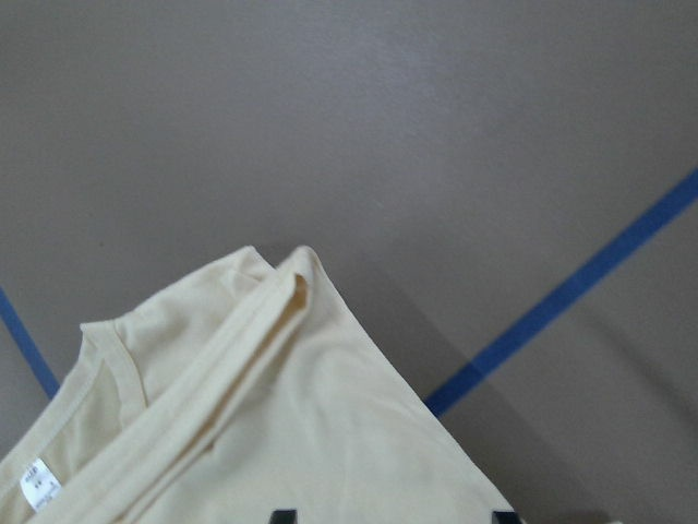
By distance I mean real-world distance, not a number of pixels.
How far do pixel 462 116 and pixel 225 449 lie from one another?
0.643 feet

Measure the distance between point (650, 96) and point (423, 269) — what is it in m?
0.124

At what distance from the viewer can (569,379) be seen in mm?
213

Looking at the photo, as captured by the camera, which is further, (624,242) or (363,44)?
(363,44)

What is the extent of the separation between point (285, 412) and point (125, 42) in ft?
0.779

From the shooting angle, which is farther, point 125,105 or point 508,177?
point 125,105

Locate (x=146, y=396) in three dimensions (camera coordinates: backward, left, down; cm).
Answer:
(-26.1, 10.6, 7.1)

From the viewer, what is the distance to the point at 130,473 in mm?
258

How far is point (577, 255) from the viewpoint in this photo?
0.719 feet

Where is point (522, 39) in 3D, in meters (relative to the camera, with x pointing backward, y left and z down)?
(-0.238, -0.082, -0.104)

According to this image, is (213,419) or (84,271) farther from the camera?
(84,271)

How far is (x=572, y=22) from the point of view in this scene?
233 millimetres

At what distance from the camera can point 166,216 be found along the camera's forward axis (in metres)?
0.277

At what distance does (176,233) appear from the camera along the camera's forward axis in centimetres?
27.4

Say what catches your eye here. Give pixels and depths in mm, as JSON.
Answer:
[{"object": "white neck label", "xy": [38, 485], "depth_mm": 270}]

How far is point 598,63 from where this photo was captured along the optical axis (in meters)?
0.228

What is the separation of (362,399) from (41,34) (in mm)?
307

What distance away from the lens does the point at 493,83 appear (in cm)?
23.9
